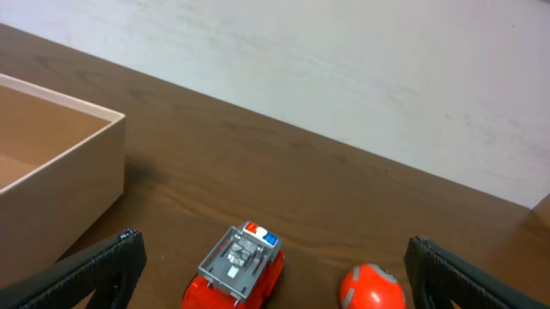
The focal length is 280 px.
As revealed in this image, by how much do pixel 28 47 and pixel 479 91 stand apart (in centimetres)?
89.3

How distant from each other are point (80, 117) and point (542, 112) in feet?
2.453

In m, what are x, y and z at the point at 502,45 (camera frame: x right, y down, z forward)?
(0.405, -0.191, 0.486)

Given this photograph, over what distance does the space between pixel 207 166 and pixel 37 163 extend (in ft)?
0.640

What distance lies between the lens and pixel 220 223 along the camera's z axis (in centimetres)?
32.4

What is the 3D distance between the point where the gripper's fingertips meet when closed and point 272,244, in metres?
0.142

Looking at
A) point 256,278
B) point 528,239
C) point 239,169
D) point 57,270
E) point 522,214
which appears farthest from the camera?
point 522,214

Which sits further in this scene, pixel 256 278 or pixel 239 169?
pixel 239 169

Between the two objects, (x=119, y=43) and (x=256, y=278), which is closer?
(x=256, y=278)

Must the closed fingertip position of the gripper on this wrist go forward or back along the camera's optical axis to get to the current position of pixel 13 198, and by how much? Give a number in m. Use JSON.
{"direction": "forward", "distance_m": 0.075}

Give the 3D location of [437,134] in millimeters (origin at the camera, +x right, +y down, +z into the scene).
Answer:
(344, -39, 576)

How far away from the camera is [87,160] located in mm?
228

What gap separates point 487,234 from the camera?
47.6cm

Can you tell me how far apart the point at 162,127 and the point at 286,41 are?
28.3 centimetres

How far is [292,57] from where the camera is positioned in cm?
55.1

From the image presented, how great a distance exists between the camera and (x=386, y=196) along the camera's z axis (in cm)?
48.3

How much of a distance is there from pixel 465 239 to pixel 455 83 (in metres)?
0.287

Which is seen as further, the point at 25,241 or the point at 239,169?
the point at 239,169

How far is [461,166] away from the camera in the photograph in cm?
60.0

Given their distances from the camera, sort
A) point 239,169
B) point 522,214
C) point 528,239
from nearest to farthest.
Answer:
point 239,169, point 528,239, point 522,214

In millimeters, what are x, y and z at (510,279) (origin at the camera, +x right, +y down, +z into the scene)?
(339, 180, 393)

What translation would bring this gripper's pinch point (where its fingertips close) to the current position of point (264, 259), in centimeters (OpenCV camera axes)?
(-0.6, 4.6, 11.8)

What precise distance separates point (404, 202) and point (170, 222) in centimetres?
38.6

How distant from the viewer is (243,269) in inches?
7.81

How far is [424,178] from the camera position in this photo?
0.590 m

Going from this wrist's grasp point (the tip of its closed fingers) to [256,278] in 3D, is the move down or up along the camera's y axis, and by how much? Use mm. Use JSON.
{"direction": "down", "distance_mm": 51}

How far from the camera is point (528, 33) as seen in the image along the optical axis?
474 millimetres
